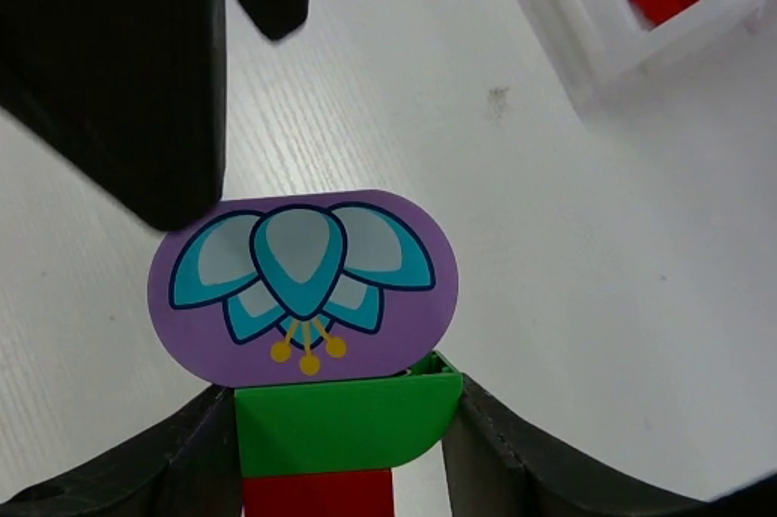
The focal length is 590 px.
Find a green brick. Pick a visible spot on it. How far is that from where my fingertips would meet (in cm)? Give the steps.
Where the fingertips would meet: at (345, 384), depth: about 14.9 cm
Green brick: at (361, 424), depth: about 12.3 cm
Forward = object depth - fingertip depth = 12.3 - 14.9 = -2.6 cm
Right of the fingertips: about 0.3 cm
Down from the fingertips: about 0.5 cm
Total distance = sqrt(forward^2 + right^2 + down^2) = sqrt((-2.6)^2 + 0.3^2 + 0.5^2) = 2.7 cm
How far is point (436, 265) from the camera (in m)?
0.12
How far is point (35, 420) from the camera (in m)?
0.27
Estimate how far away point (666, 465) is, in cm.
31.9
